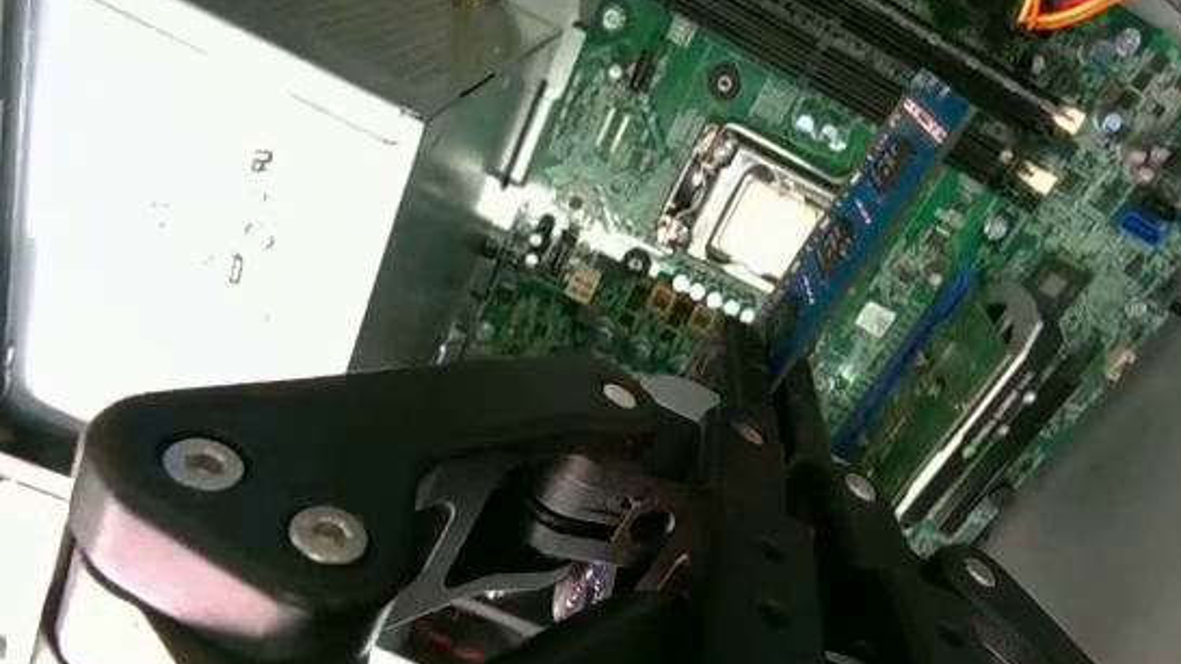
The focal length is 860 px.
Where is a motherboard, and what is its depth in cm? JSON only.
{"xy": [758, 65], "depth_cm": 29.7}
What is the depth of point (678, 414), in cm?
12.9
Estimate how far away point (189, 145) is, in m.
0.180
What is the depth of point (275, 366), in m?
0.207
